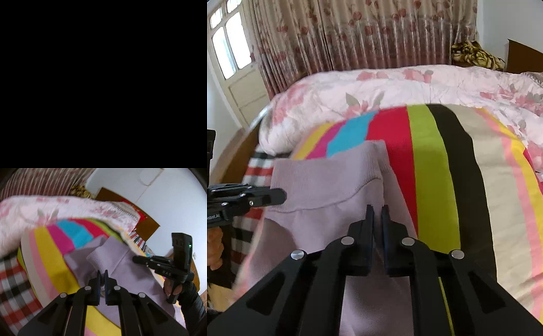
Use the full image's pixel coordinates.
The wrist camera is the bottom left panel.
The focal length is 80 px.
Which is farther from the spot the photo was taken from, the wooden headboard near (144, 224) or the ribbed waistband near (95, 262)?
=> The wooden headboard
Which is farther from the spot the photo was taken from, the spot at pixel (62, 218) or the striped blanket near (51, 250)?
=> The spot at pixel (62, 218)
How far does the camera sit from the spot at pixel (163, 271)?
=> 12.4 centimetres
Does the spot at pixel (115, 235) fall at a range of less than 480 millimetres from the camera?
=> Yes
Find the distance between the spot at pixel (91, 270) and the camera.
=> 14.7 centimetres
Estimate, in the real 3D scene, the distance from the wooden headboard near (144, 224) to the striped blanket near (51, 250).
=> 157.4 centimetres
